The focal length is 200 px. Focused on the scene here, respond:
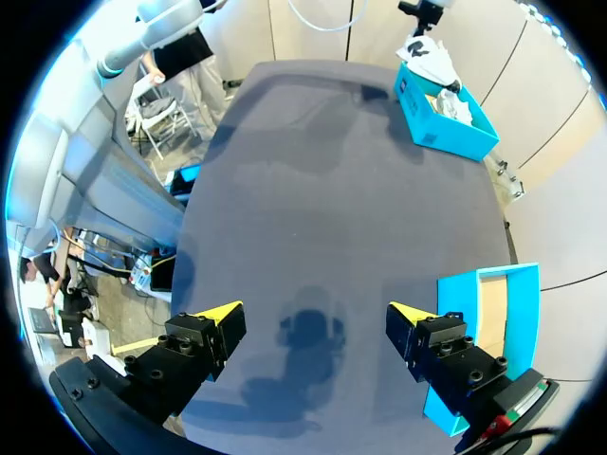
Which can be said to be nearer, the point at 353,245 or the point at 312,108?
the point at 353,245

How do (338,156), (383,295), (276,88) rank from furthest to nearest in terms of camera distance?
(276,88), (338,156), (383,295)

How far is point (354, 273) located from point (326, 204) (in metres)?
0.169

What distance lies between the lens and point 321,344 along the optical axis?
0.366 meters

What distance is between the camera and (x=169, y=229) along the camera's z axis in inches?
27.88

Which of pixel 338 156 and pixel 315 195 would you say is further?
pixel 338 156

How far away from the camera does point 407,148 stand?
1.703 ft

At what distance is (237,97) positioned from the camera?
1.978 ft

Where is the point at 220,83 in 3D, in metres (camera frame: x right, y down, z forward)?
(-0.698, -1.083, 1.020)

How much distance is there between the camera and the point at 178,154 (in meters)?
1.483

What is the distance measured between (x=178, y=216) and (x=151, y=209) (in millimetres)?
190

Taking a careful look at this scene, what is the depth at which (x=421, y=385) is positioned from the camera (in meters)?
0.324

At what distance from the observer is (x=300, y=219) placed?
448 mm

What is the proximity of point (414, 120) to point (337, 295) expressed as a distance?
0.564m

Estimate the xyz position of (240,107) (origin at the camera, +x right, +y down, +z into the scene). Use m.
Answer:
(-0.275, -0.452, 0.578)

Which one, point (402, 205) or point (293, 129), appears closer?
point (402, 205)

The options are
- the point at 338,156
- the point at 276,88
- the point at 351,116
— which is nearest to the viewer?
the point at 338,156

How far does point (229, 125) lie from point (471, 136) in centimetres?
78.3

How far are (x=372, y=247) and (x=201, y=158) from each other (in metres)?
1.660

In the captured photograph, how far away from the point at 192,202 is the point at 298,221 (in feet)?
0.994

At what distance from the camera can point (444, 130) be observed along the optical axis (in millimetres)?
438

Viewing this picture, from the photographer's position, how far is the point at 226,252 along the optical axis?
423 millimetres

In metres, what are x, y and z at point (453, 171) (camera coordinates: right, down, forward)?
(0.433, -0.196, 0.501)
